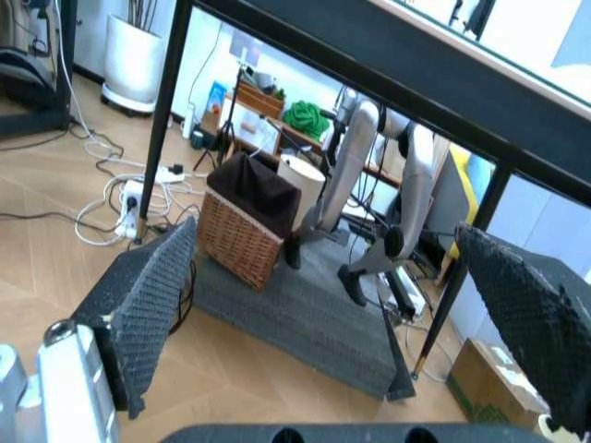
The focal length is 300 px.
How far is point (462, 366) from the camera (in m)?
1.260
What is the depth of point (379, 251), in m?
1.213
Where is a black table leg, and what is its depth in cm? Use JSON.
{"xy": [169, 87], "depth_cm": 98.8}
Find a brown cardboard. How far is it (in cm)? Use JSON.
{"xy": [489, 397], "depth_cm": 113.1}
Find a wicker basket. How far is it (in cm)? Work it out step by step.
Position in the image: (231, 235)
Edges: (219, 261), (250, 217)
Apparent span = √((250 − 219)² + (261 − 217)²) = 54 px
Physical span ≈ 18.3 cm
Depth = focal length × physical span ÷ apparent span = 300 × 18.3 ÷ 54 = 101.7 cm
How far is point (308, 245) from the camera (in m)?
1.549
